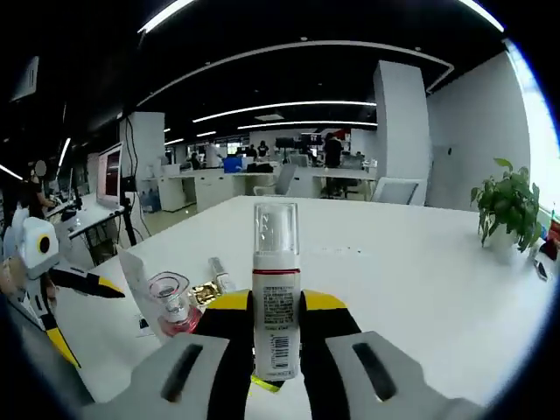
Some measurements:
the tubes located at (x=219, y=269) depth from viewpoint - 36.9 centimetres.
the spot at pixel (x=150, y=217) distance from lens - 303.7 centimetres.
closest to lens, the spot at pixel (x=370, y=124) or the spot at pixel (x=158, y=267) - The spot at pixel (x=158, y=267).
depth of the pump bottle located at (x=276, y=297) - 9.7 centimetres.
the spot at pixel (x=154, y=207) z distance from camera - 331.2 centimetres.
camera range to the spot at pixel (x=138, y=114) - 304.3 centimetres.
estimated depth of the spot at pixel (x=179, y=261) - 44.3 centimetres.
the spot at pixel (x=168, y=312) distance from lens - 11.2 centimetres.
